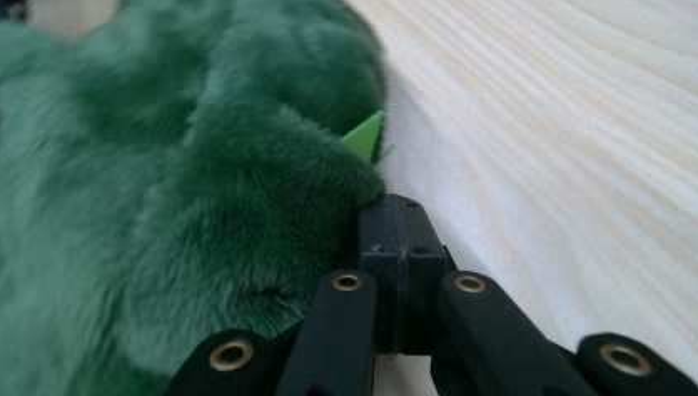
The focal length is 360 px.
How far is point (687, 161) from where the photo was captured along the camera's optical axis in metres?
0.125

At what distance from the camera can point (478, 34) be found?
0.168 meters

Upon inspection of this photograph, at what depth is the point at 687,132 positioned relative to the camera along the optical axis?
0.130m

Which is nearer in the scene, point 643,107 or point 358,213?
point 358,213

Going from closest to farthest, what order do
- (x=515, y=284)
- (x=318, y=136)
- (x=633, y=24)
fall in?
(x=318, y=136) → (x=515, y=284) → (x=633, y=24)

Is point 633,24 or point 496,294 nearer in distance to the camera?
point 496,294

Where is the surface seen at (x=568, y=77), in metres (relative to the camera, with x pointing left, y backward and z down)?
(-0.091, -0.149, -0.050)

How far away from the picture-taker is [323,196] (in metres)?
0.090

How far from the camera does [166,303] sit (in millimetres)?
79

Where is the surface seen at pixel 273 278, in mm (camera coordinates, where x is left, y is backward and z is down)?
(17, -81, 18)

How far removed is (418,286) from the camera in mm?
74

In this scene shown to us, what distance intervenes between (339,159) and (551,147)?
0.296ft

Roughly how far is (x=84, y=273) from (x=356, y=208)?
0.067m

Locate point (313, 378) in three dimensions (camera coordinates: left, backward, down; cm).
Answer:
(0.5, -4.8, 2.4)

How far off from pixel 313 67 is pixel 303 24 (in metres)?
0.023

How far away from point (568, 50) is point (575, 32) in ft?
0.041

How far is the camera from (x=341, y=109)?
11.0 cm

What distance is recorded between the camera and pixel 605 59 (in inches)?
5.93

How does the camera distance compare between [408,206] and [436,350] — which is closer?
[436,350]

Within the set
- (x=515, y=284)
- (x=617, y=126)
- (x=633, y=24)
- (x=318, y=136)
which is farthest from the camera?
(x=633, y=24)

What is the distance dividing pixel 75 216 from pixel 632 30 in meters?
0.216

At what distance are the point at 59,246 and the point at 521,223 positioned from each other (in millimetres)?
135

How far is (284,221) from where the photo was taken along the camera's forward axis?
3.38 inches
